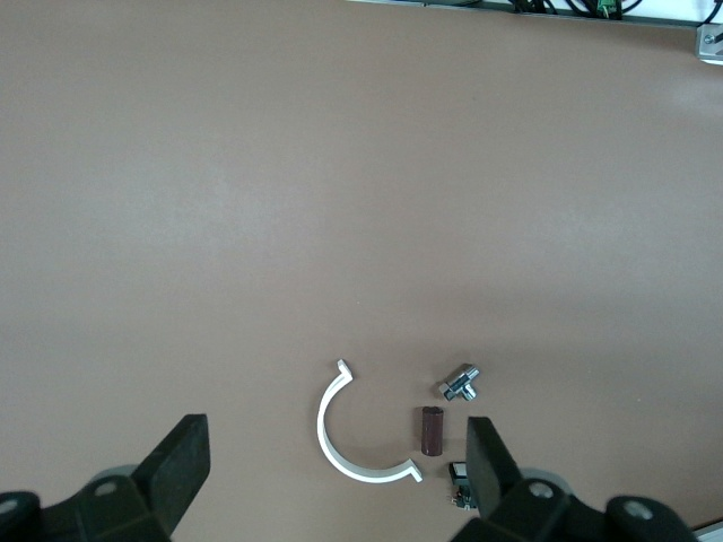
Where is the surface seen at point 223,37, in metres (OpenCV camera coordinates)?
(-0.190, -0.319, 0.581)

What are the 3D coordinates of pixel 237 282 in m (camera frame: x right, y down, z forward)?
(-0.175, 0.010, 0.600)

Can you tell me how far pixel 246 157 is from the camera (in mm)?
591

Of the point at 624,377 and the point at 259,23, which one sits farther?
the point at 624,377

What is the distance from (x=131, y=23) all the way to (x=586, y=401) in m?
0.815

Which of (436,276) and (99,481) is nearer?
(99,481)

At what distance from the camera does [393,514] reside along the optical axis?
62.5cm

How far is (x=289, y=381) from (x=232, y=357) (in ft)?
0.283

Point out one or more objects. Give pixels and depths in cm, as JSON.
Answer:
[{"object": "white curved clip", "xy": [329, 453], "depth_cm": 59.5}]

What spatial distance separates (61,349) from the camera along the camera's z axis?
0.599 m

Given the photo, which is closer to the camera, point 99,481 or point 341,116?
point 99,481

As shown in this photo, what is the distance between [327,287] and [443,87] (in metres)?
0.315

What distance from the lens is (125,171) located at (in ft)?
1.928

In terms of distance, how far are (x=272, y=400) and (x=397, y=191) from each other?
337 mm

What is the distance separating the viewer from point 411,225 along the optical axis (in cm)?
60.2

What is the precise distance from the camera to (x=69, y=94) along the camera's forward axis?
0.580 meters

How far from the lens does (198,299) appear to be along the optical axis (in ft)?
1.970

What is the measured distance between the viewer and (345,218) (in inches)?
23.59
